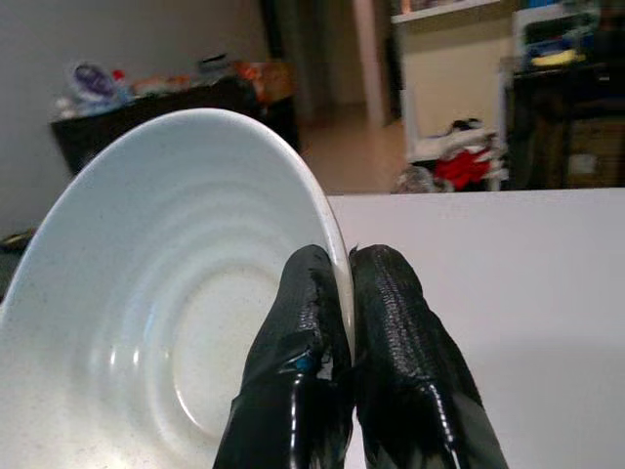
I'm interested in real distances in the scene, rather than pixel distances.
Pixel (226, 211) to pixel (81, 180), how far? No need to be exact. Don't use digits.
Fifty-nine millimetres.
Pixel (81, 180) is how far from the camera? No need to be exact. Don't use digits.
One hundred fifty-four millimetres.
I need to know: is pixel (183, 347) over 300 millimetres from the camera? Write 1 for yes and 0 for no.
0
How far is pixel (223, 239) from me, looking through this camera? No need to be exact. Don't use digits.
One hundred fifty-five millimetres.
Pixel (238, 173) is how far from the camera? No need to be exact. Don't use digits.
One hundred thirty-seven millimetres.
